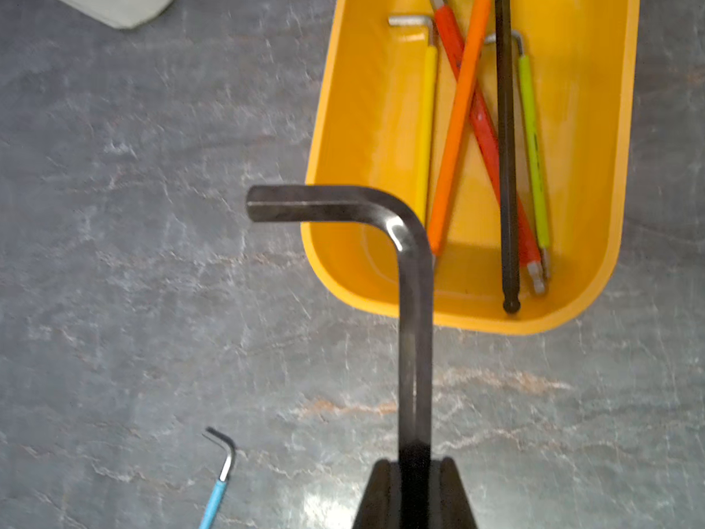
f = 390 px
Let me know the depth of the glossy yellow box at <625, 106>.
Roughly 17.1 centimetres.
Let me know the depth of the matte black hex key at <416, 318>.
Roughly 8.6 centimetres.
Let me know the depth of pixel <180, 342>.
Roughly 31.0 centimetres.
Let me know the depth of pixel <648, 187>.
Roughly 22.2 centimetres.
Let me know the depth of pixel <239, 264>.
Roughly 30.4 centimetres.
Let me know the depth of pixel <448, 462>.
Roughly 8.9 centimetres.
